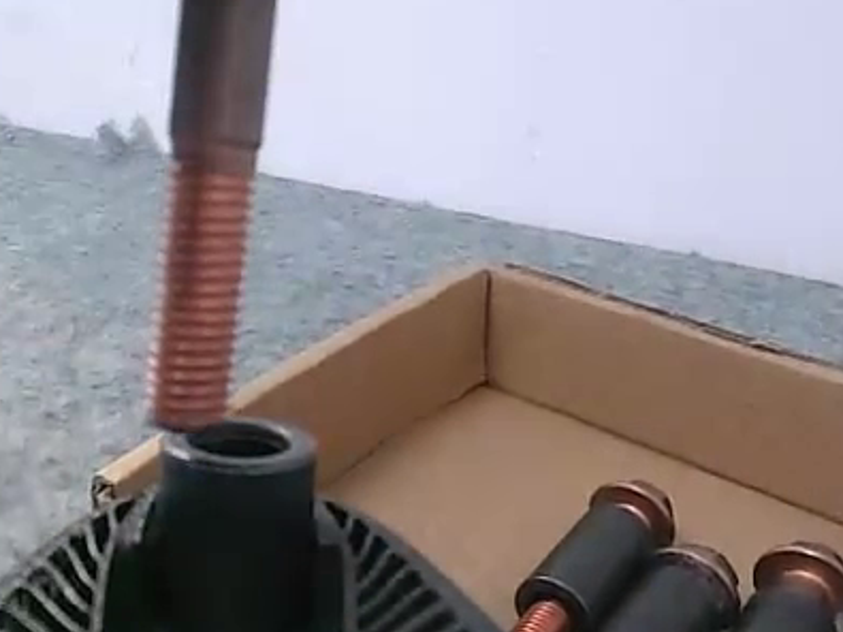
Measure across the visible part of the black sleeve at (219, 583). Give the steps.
Physical span ≈ 2.0 cm
Edge pixels: (154, 583), (316, 583)
Span in pixels = 316 − 154 = 162 px
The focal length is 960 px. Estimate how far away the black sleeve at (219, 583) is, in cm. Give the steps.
Distance = focal length × physical span ÷ span in pixels = 960 × 2.0 ÷ 162 = 11.9 cm
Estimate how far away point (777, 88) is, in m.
0.382
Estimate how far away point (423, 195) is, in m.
0.471
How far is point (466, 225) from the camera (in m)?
0.445
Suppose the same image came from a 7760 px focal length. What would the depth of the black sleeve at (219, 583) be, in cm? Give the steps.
Distance = focal length × physical span ÷ span in pixels = 7760 × 2.0 ÷ 162 = 95.8 cm
